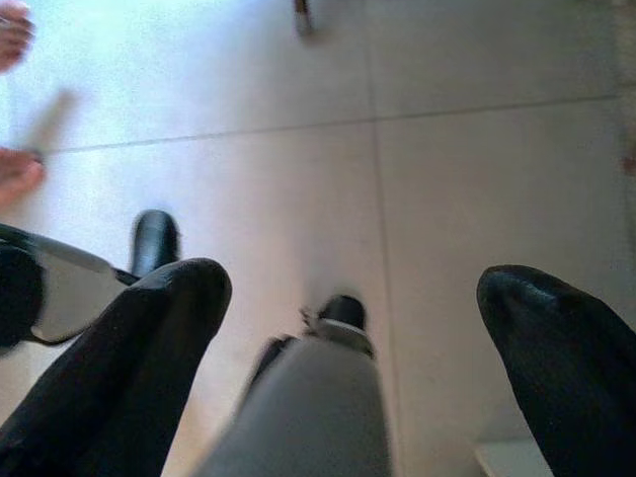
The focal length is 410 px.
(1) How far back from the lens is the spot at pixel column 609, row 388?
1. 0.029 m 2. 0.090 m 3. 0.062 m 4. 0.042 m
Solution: 3.
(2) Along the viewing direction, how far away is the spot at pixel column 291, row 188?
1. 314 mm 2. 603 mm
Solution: 2.
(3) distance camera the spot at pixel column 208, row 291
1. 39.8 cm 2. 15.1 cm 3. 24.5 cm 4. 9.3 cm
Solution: 4.
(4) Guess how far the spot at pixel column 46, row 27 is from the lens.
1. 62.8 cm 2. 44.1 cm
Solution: 1.
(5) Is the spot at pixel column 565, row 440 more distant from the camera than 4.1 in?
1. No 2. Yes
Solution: 1.
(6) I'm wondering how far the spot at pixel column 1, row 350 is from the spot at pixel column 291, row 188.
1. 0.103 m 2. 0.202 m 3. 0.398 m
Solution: 3.
